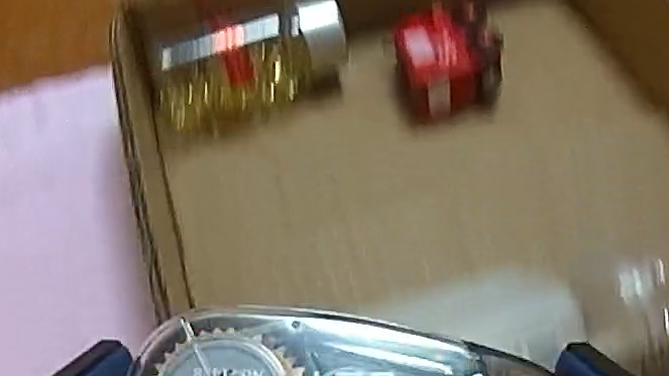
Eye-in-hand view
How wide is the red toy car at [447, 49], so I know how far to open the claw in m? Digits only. 0.052
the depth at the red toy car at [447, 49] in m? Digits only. 0.345
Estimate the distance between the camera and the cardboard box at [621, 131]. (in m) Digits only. 0.345
